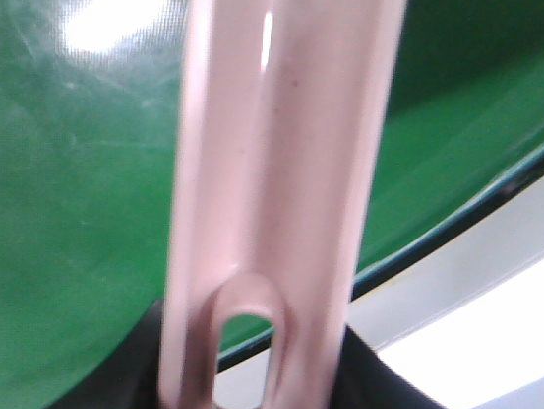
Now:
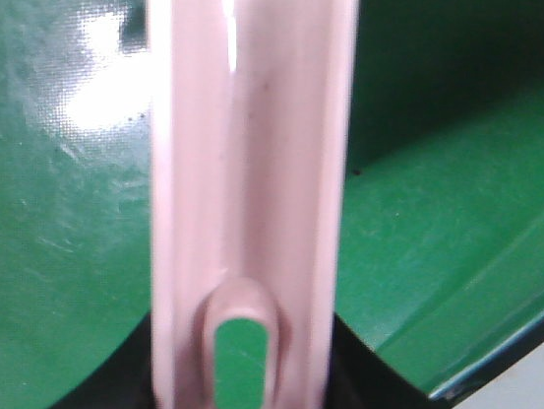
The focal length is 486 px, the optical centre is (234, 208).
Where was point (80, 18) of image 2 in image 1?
out of view
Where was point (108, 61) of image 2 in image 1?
out of view
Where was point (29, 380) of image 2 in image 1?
[1, 142]
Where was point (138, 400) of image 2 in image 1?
on the gripper
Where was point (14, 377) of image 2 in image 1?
out of view
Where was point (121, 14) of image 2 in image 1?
out of view
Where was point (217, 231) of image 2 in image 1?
moved
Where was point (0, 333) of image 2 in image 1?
out of view
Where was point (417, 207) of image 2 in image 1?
out of view
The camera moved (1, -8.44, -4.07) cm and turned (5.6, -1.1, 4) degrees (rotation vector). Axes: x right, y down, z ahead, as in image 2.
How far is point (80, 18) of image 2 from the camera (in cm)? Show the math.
Same point in image 1: out of view, so can't triangulate
Depth ≈ 14.9 cm
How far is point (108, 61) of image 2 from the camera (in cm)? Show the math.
Same point in image 1: out of view, so can't triangulate
Depth ≈ 15.6 cm
